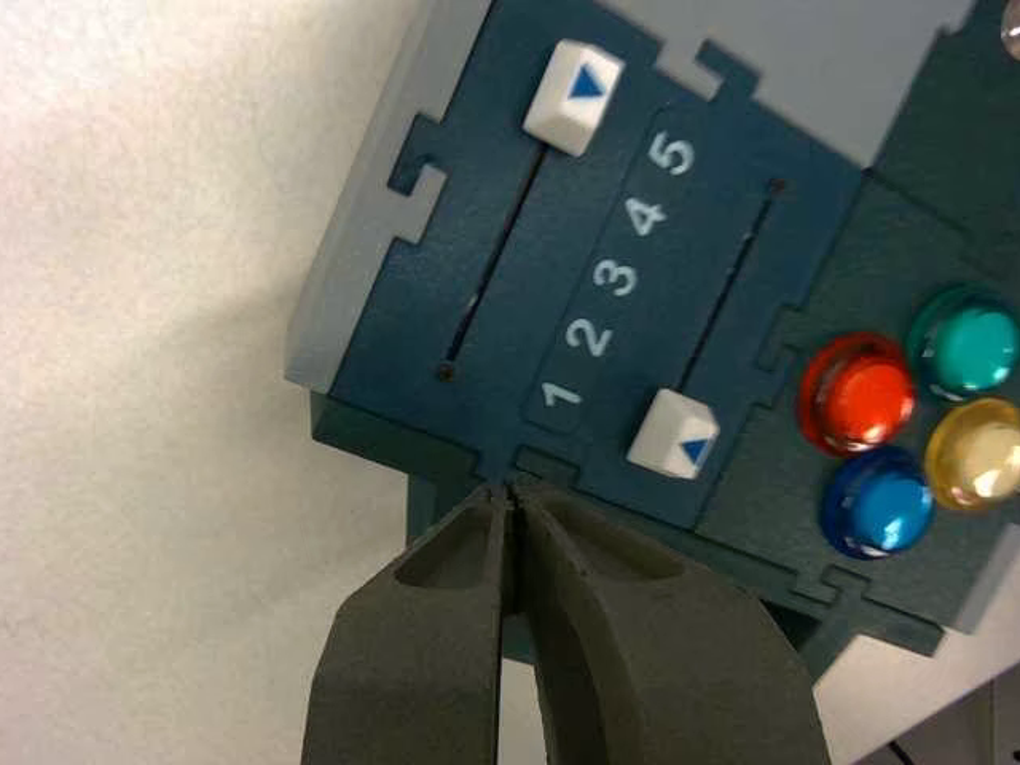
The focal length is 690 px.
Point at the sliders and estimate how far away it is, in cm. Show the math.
Position in the image: (671, 435)
Edge pixels: (657, 474), (693, 399)
Size in the image = sqrt((693 - 657)**2 + (474 - 399)**2) = 83 px
Real size ~ 2.0 cm
Depth = focal length * real size / size in the image = 690 * 2.0 / 83 = 16.6 cm
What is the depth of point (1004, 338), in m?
0.179
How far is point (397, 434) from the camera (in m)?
0.160
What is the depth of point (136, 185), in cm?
21.3
